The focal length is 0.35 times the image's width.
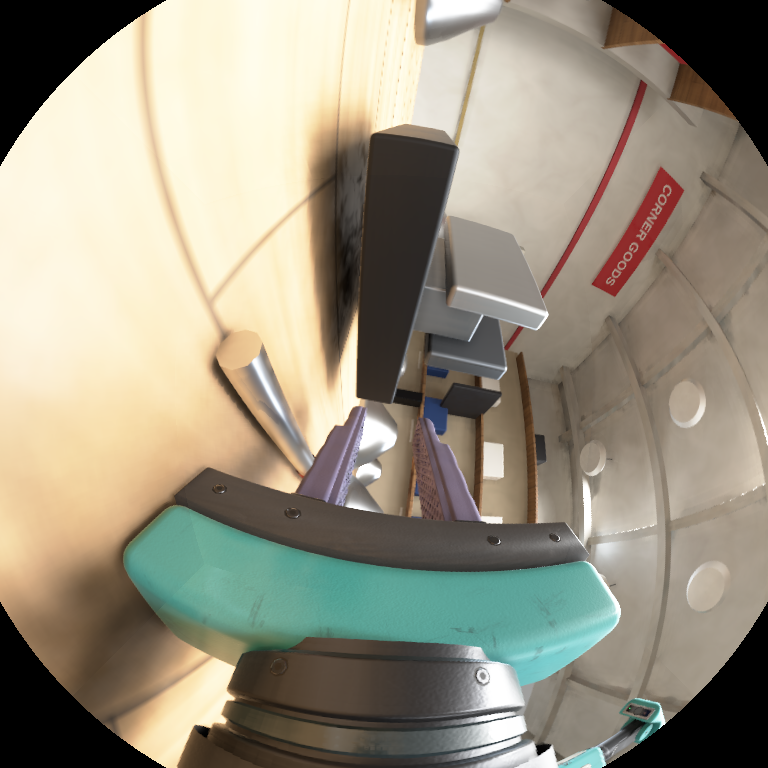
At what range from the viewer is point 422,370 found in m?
2.967

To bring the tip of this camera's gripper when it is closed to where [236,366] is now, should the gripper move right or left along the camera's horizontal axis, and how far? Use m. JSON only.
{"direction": "left", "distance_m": 0.048}

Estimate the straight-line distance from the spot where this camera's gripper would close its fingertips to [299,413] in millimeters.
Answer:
70

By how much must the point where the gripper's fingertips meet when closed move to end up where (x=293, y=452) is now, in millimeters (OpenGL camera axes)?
(-55, -5, 67)

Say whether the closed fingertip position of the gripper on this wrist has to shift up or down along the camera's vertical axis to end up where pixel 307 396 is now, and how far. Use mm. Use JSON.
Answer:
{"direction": "up", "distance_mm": 24}

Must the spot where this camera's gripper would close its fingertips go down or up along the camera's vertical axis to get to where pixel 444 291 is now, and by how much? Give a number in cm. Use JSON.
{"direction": "up", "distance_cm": 10.1}

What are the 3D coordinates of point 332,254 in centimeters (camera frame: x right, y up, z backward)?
(-3.8, 9.5, -17.7)

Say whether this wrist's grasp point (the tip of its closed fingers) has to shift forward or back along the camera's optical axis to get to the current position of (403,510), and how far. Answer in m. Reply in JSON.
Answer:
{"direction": "forward", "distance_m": 2.005}

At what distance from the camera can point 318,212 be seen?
4.96 inches

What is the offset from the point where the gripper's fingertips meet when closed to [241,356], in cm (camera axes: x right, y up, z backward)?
(-4.7, 4.1, 13.4)

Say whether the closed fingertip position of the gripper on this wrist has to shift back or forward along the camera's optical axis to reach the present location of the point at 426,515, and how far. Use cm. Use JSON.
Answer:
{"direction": "back", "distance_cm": 9.4}

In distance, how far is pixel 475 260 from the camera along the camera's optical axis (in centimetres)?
17.7

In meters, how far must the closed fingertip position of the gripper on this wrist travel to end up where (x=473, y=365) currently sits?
0.088

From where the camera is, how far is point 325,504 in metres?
0.071

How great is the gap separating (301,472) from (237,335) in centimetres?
13.4

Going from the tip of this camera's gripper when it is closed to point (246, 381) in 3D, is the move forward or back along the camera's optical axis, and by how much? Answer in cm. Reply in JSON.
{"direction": "back", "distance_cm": 13.0}

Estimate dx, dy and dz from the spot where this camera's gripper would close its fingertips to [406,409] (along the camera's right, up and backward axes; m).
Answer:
(0.229, -0.232, -2.541)

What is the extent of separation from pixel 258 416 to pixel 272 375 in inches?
0.87

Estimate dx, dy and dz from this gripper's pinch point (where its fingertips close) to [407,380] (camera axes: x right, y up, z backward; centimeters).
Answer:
(25.5, 7.2, -272.7)
